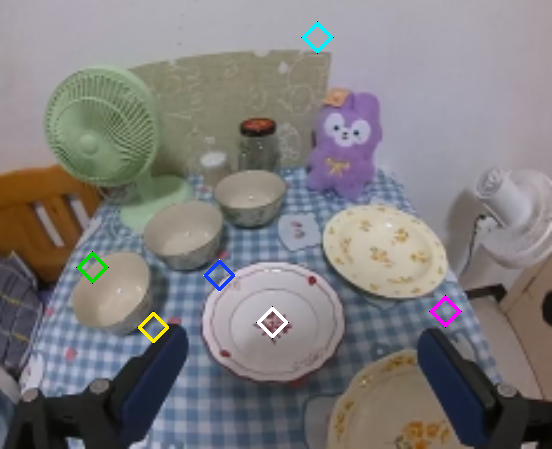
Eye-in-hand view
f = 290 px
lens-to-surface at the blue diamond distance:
17 inches.
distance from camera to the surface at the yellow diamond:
14 inches.
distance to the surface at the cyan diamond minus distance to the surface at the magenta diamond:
5 inches.
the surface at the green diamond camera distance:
14 inches.
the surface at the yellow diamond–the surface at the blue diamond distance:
5 inches.
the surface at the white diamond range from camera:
14 inches.
